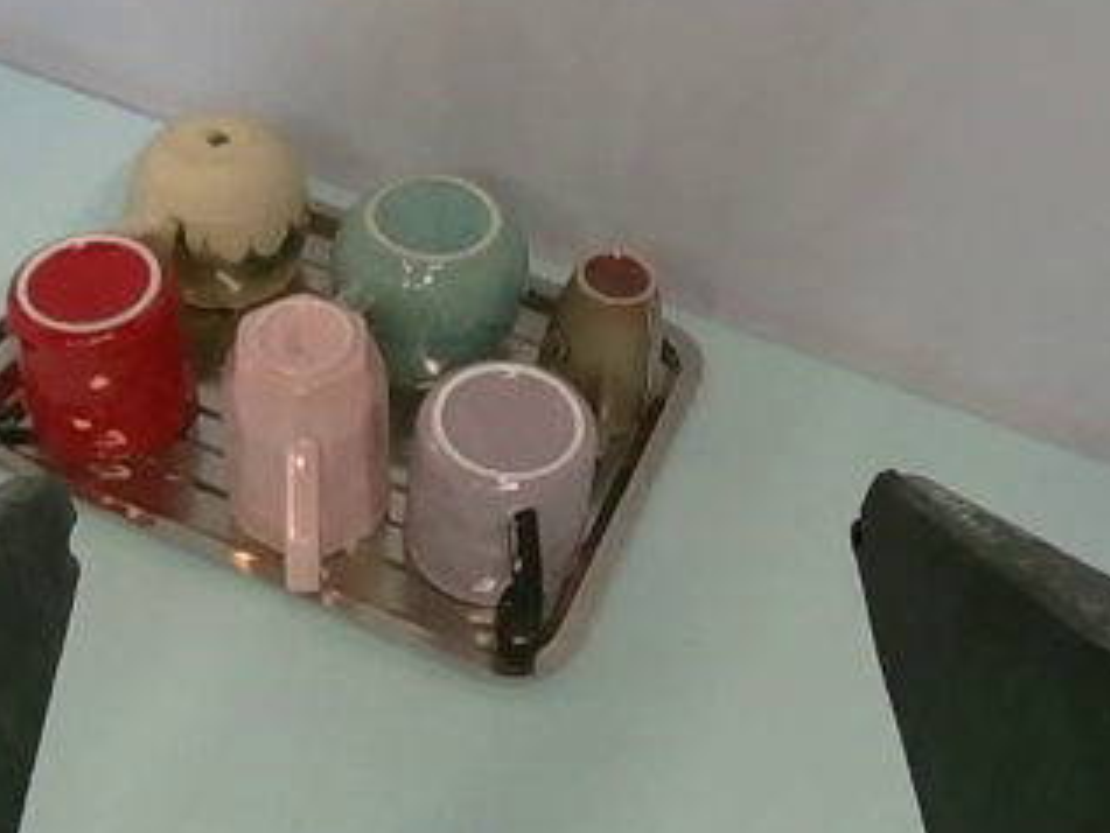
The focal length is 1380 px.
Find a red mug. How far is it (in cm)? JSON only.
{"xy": [96, 323], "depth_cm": 64.9}
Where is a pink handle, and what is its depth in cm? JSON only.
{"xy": [299, 449], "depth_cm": 60.4}
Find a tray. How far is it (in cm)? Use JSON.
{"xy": [166, 491], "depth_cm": 68.5}
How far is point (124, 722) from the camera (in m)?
0.597
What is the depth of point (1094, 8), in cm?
59.9
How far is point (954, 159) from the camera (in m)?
0.676
